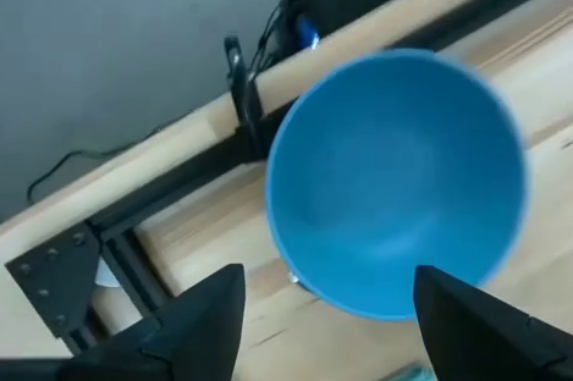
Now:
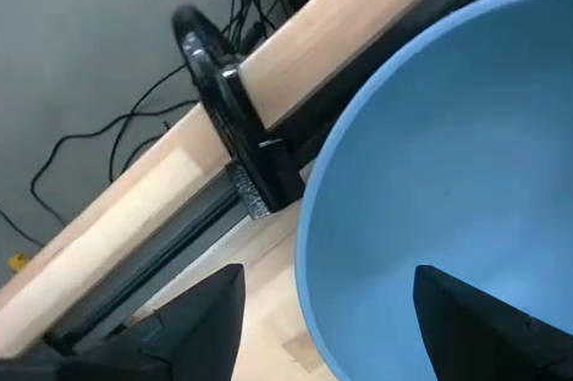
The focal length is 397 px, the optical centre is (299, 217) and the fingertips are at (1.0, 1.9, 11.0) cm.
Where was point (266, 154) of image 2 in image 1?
[262, 127]
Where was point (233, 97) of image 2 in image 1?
[251, 87]
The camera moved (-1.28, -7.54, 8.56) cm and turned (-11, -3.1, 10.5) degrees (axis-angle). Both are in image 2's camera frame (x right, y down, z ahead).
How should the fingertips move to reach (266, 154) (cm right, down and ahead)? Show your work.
Same point in image 1: (262, 127)
Lens distortion: small
Corrected for the turn = (262, 127) rotated by (11, 3.1, -10.5) degrees = (258, 50)
Disparity in y = 50 - 154 = -104 px
Pixels from centre = 50 - 217 = -167 px
Depth = (focal length * move down - pixels from centre * move ahead) / disparity = (397 * (-7.54) - (-167) * 8.56) / (-104) = (-2993.38 - (-1429.52)) / (-104) = -1563.86 / (-104) = 15.0 cm
Right of the camera = (x - centre x) * depth / focal length = (266 - 299) * 15.0 / 397 = -1.2 cm
Down from the camera = (y - centre y) * depth / focal length = (154 - 217) * 15.0 / 397 = -2.4 cm
From the fingertips = (right, down, depth) - fingertips = (-1.2, -2.4, 15.0) - (1.0, 1.9, 11.0) = (-2.2, -4.3, 4.0) cm
Between the fingers? no
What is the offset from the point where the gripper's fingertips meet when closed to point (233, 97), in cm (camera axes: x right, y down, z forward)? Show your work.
Same point in image 1: (251, 87)
Lens distortion: small
Corrected for the turn = (251, 87) rotated by (11, 3.1, -10.5) degrees = (238, 8)
Disparity in y = 8 - 97 = -89 px
Pixels from centre = 8 - 217 = -209 px
Depth = (focal length * move down - pixels from centre * move ahead) / disparity = (397 * (-7.54) - (-209) * 8.56) / (-89) = (-2993.38 - (-1789.04)) / (-89) = -1204.34 / (-89) = 13.5 cm
Right of the camera = (x - centre x) * depth / focal length = (233 - 299) * 13.5 / 397 = -2.2 cm
Down from the camera = (y - centre y) * depth / focal length = (97 - 217) * 13.5 / 397 = -4.1 cm
From the fingertips = (right, down, depth) - fingertips = (-2.2, -4.1, 13.5) - (1.0, 1.9, 11.0) = (-3.2, -6.0, 2.5) cm
Between the fingers? no
